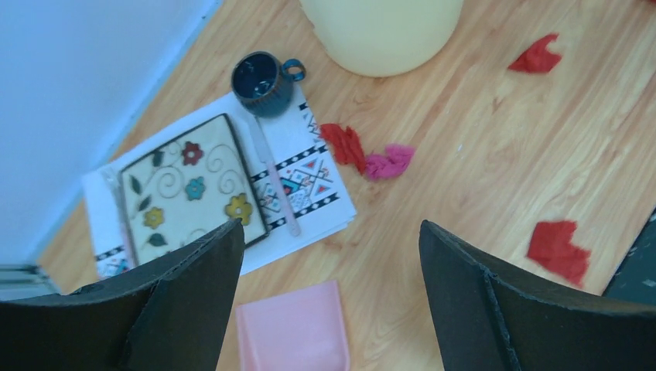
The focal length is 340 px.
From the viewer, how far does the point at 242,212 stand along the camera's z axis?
47.3 centimetres

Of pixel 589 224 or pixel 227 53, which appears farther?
pixel 227 53

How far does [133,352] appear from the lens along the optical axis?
0.221 feet

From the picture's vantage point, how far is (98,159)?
0.591 meters

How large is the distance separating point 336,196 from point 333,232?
1.91 inches

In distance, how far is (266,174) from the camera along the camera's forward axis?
1.616 feet

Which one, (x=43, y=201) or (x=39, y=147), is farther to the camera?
(x=43, y=201)

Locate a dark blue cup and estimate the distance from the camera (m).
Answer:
(263, 76), 0.494 m

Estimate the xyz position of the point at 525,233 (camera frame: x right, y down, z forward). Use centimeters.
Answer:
(22.4, 5.2, 39.0)

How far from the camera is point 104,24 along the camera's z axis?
0.496 m

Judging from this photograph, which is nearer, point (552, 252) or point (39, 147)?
point (552, 252)

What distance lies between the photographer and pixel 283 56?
53.9 centimetres

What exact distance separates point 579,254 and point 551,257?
0.092ft

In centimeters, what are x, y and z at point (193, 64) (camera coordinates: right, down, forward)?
(-24.6, -21.8, 58.4)

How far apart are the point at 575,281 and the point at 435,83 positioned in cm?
29.4

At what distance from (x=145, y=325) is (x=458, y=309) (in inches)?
3.35

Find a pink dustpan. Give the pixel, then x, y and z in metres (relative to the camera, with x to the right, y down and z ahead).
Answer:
[292, 336], at (-0.053, 0.191, 0.430)

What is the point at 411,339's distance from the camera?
394mm

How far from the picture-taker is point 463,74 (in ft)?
1.489

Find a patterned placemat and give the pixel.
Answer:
(309, 178)

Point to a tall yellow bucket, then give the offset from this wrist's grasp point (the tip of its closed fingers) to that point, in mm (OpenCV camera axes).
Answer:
[383,31], offset (56, -191, 219)
